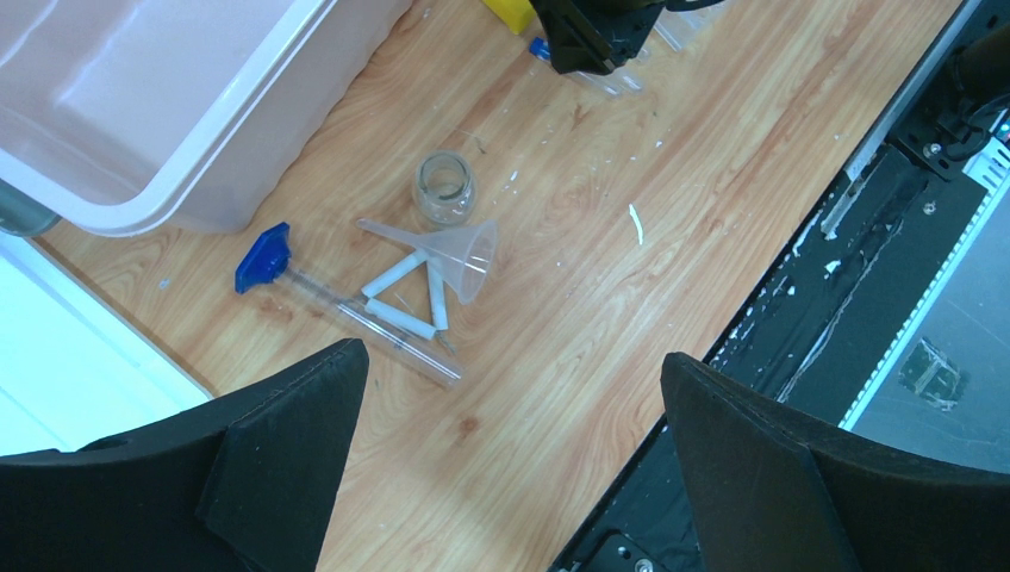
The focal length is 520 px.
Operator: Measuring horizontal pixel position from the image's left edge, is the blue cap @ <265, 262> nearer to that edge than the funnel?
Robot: Yes
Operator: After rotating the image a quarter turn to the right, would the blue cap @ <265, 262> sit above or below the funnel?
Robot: Above
